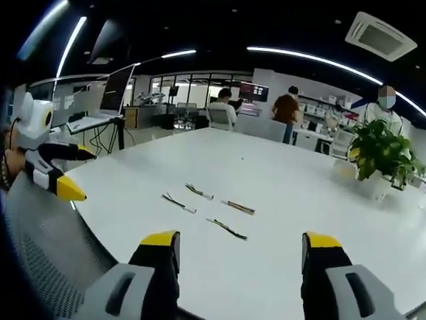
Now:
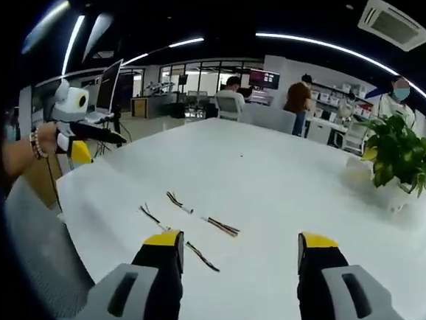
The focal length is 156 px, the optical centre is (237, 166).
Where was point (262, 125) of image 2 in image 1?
[255, 135]
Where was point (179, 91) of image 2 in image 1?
[169, 102]
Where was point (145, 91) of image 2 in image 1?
[136, 100]
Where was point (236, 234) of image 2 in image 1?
[253, 213]
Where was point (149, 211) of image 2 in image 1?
[173, 198]
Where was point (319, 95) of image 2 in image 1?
[306, 107]
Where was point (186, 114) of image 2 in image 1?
[175, 126]
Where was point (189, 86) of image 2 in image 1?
[178, 98]
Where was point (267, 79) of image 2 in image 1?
[256, 92]
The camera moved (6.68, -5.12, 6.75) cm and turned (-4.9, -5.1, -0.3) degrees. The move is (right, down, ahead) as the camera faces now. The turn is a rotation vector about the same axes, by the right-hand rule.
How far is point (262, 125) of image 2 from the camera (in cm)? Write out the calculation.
Same point in image 1: (255, 135)
Lens distortion: small
Without the rotation = (255, 135) rotated by (4.9, 5.1, 0.3) degrees = (270, 120)
Disparity in x = 270 − 262 = 8 px, too small to triangulate
Depth by eye ≈ 115.5 cm
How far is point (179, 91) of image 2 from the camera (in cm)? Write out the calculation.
Same point in image 1: (169, 102)
Lens distortion: too large to triangulate
Depth by eye ≈ 500.8 cm
